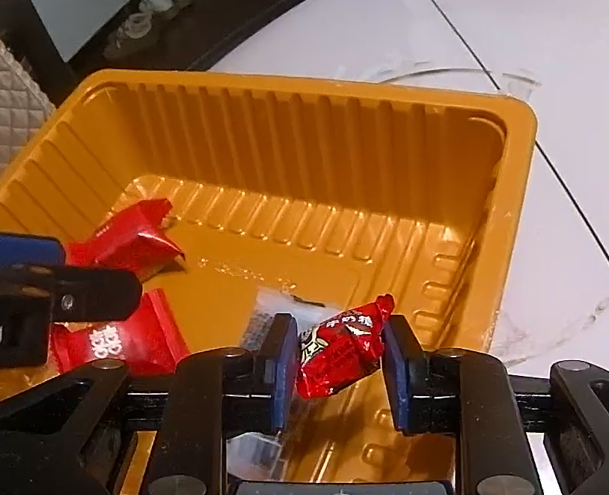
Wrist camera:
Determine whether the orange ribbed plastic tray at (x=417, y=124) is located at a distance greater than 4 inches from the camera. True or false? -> true
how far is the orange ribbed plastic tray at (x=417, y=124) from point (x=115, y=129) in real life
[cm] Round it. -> They're about 20 centimetres apart.
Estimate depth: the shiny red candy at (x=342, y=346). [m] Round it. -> Looks like 0.14 metres.
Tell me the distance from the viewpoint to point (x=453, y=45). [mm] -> It's roughly 369 millimetres from the lens.
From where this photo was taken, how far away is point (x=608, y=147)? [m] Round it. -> Looks like 0.28 metres.
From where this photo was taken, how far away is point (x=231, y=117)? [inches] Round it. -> About 12 inches from the camera.
